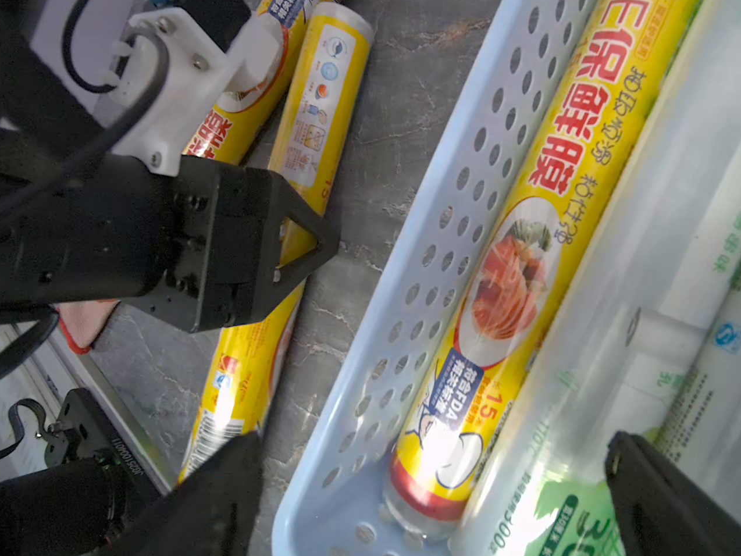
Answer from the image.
What move in the plane perpendicular to the gripper's axis makes the tool tip face the basket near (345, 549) head-on, in millimetres? Digits only. Use signs: + is right and up.

-33, -76

find the forward offset of the basket from the fingertips along the gripper's pointing direction
Measure in millimetres. Digits only.

21

